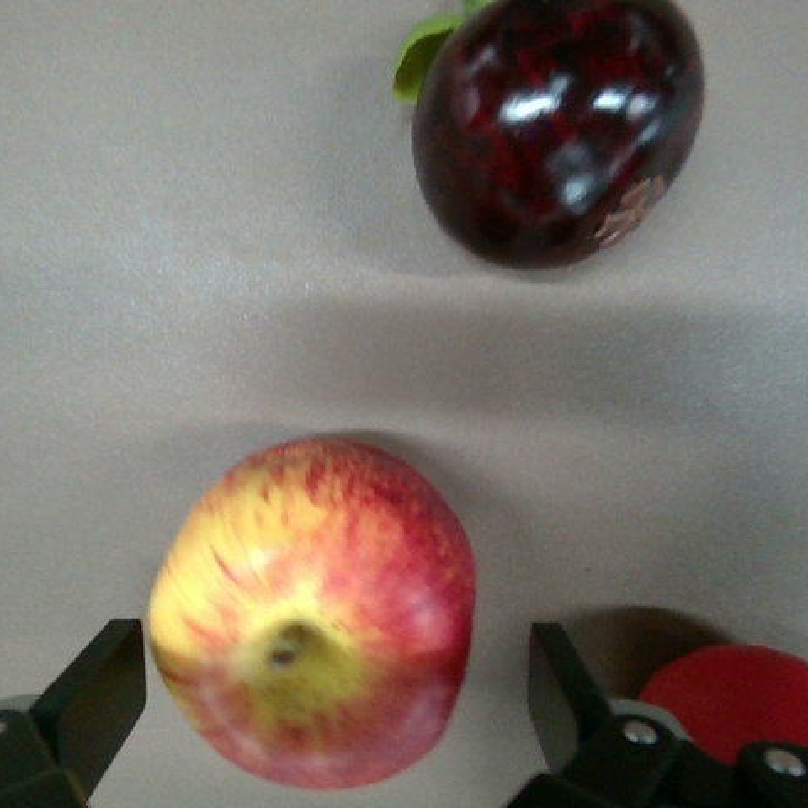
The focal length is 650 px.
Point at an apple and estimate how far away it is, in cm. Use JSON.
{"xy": [313, 598], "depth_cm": 12.7}
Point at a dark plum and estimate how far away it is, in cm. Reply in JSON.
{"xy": [558, 116], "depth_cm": 12.5}
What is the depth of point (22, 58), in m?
0.176
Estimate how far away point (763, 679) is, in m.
0.151
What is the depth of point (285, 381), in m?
0.185
